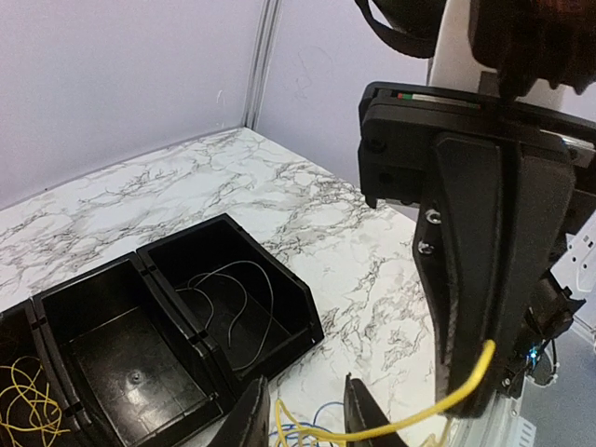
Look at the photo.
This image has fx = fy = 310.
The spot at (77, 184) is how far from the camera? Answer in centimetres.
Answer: 46.3 centimetres
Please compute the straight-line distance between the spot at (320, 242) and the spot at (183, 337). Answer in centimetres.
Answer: 29.0 centimetres
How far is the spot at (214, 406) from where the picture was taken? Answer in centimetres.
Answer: 23.1 centimetres
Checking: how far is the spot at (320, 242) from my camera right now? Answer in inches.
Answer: 19.3 inches
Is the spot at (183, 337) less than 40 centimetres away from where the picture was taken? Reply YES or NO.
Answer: YES
